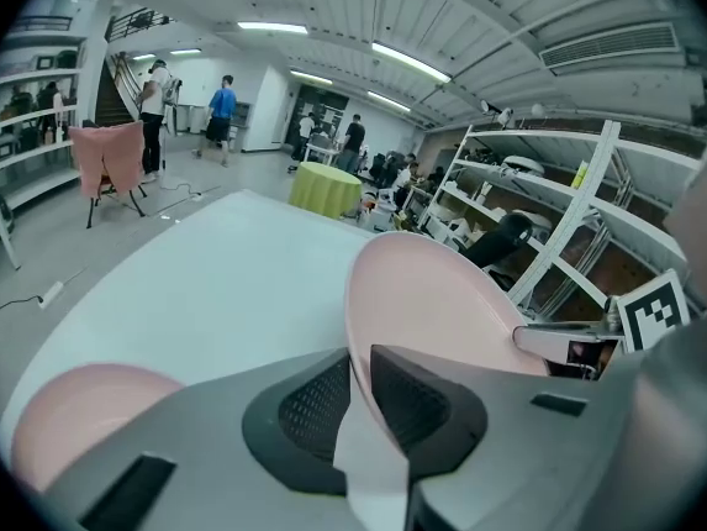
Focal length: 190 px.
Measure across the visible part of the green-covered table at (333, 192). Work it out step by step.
True size ≈ 62.1 cm
Edges: (294, 180), (359, 201)
Size in pixels = √((359 − 294)² + (201 − 180)²) = 68 px
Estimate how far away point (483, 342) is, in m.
0.177
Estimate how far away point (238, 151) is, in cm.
412.6
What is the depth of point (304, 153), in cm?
402.0
